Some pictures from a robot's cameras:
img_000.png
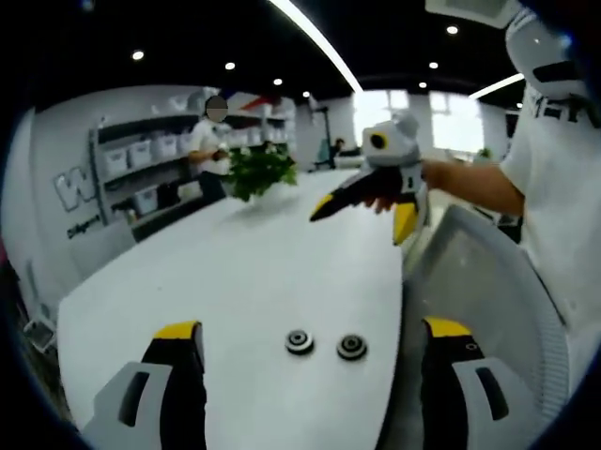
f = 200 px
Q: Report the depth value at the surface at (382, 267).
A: 17.1 inches
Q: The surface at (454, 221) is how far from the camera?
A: 11.0 inches
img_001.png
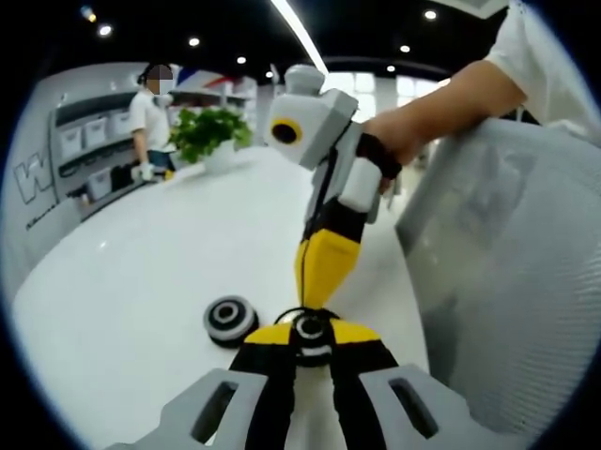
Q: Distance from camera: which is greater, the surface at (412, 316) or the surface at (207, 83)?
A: the surface at (207, 83)
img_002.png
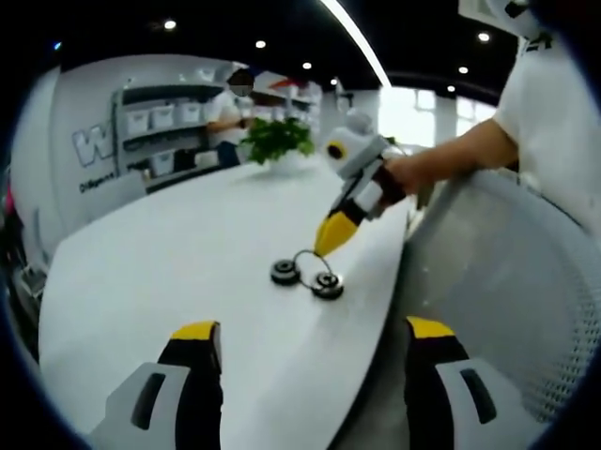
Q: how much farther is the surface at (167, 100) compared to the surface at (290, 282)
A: 55.7 inches
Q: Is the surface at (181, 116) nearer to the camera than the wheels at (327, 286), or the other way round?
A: the wheels at (327, 286)
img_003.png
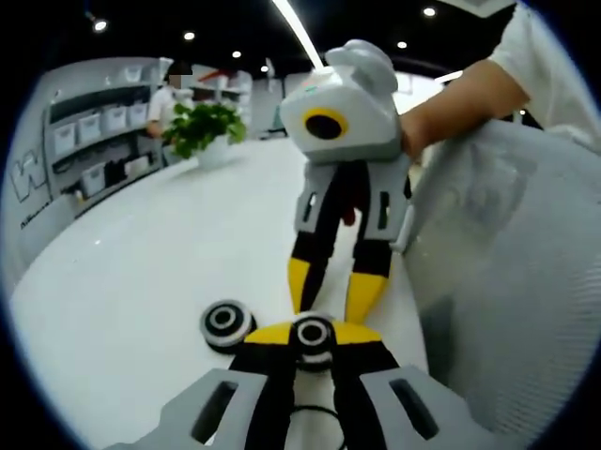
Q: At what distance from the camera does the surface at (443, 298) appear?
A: 6.2 inches
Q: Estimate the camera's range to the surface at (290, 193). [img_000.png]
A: 48.6 inches
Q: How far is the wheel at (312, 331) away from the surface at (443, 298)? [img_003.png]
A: 5.5 inches
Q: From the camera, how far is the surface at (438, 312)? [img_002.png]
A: 7.4 inches
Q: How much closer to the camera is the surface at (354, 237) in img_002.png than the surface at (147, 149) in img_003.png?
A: 61.3 inches
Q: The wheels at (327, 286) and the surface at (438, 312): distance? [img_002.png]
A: 5.7 inches
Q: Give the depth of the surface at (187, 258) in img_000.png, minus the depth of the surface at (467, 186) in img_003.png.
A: 16.7 inches
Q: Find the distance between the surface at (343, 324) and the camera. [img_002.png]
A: 8.1 inches
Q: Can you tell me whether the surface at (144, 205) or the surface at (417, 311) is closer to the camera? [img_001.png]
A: the surface at (417, 311)
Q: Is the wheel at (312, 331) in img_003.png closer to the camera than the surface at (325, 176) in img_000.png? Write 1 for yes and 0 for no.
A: 1
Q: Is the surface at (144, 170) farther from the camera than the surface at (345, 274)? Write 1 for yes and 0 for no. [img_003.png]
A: 1
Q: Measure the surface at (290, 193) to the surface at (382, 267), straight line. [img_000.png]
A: 35.6 inches
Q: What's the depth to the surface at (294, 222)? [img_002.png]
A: 17.9 inches
